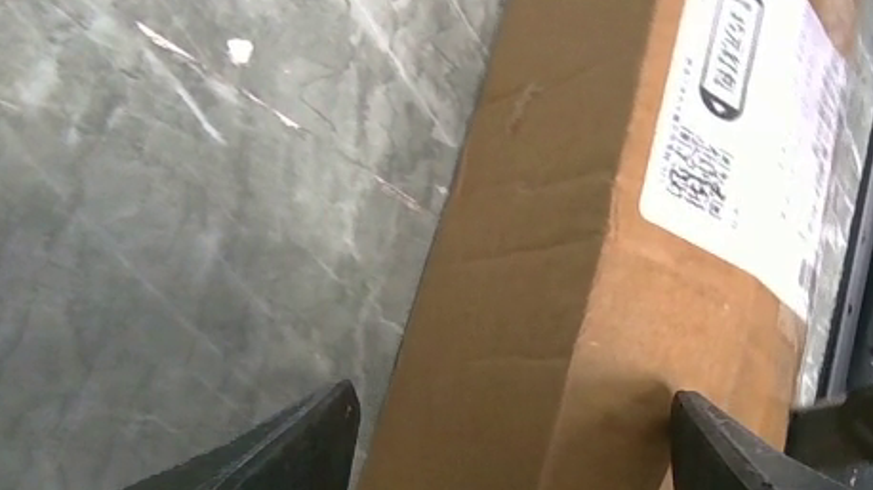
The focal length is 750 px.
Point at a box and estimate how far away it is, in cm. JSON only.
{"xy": [620, 262], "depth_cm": 14.4}
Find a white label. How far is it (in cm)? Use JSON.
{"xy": [746, 128], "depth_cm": 16.6}
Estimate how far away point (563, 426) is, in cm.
13.6
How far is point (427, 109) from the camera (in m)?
0.206
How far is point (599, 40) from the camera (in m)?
0.171
